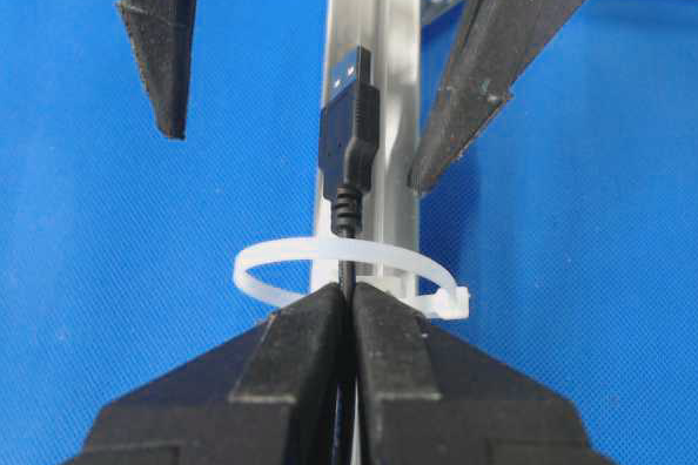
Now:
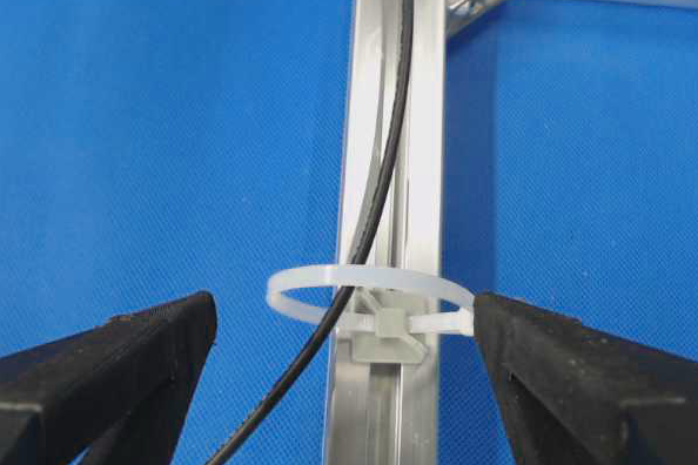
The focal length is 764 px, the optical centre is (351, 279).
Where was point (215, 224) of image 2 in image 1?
[188, 216]
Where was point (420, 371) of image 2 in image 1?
hidden
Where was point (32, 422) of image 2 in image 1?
on the gripper
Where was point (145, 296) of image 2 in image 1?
[115, 289]
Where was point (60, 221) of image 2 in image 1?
[28, 215]
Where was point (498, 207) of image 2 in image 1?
[478, 194]
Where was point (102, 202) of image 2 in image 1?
[72, 195]
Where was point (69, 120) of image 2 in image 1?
[38, 113]
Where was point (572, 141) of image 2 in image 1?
[551, 127]
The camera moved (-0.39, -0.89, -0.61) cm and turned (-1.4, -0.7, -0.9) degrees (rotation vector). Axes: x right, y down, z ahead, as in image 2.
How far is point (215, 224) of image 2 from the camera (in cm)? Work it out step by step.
Match in image 1: (188, 216)
Lens distortion: small
Without the rotation = (188, 216) rotated by (1.4, 0.7, 0.9) degrees = (199, 195)
Shift in y = 195 − 224 = -29 px
Pixels from centre = 195 − 279 = -84 px
Depth = (focal length × move down − pixels from centre × move ahead) ÷ shift = (764 × (-0.89) − (-84) × (-0.61)) ÷ (-29) = (-679.96 − 51.24) ÷ (-29) = -731.2 ÷ (-29) = 25.2 cm
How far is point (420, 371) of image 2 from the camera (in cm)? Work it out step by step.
Match in image 1: hidden, so can't triangulate
Depth ≈ 20.4 cm
